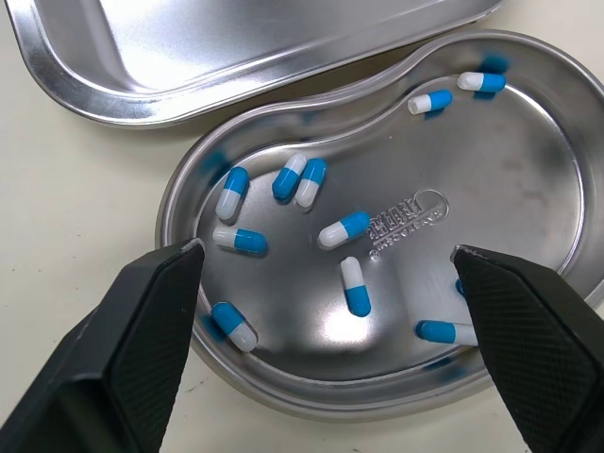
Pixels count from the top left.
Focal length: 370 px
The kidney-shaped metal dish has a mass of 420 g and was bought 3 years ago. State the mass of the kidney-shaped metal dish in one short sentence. The kidney-shaped metal dish has a mass of 420 g.
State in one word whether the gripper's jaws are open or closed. Open
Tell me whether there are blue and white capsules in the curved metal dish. Yes, there are.
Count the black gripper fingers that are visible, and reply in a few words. Two gripper fingers
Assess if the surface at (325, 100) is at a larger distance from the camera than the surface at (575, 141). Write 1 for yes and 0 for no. 0
